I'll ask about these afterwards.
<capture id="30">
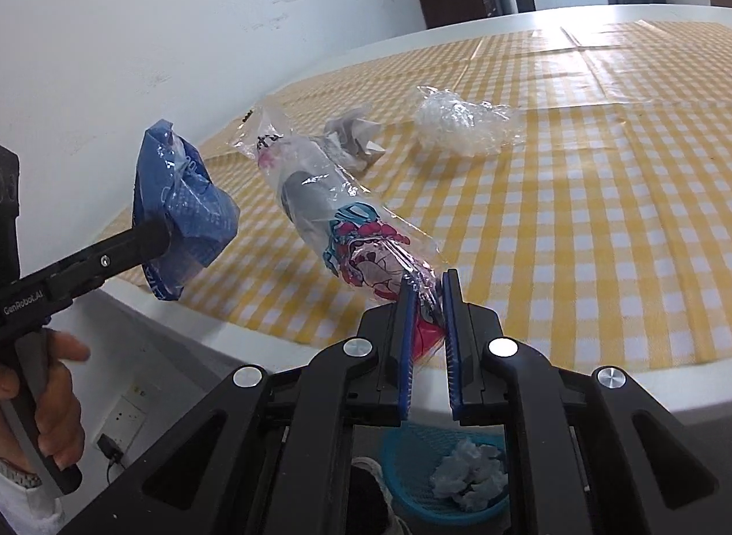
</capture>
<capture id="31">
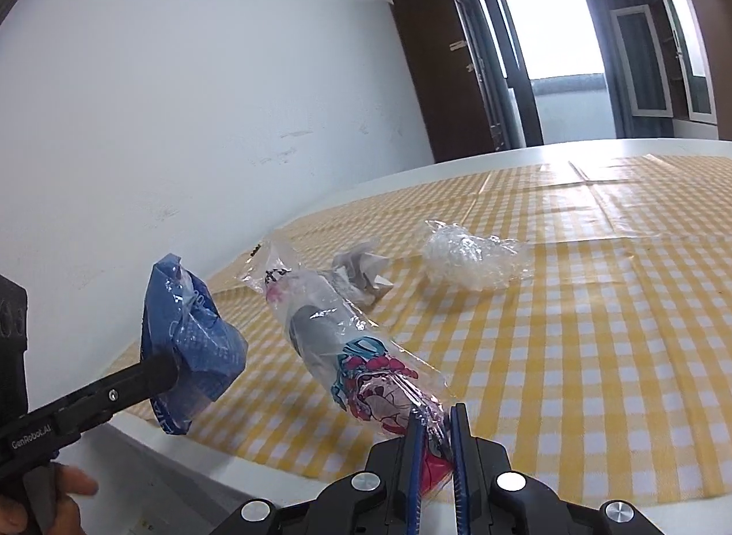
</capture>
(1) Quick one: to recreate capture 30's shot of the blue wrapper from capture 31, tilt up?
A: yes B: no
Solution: B
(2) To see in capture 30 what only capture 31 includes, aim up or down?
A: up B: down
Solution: A
